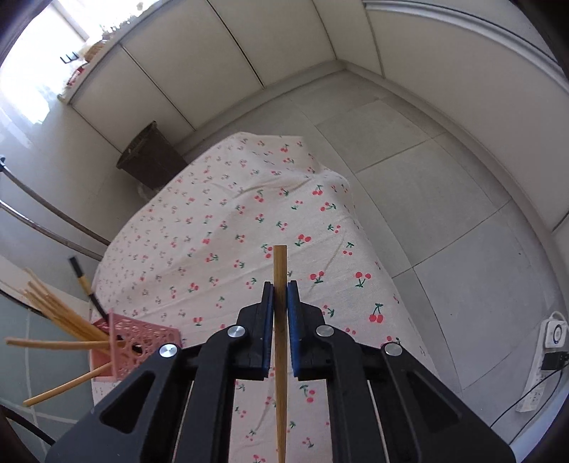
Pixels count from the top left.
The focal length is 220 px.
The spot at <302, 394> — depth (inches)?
6.1 inches

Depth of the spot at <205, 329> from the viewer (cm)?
22.5 centimetres

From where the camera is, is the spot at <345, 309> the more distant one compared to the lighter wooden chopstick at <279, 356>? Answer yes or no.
yes

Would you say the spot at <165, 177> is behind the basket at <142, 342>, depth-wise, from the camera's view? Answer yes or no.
yes

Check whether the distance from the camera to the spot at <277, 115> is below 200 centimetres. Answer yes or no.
yes

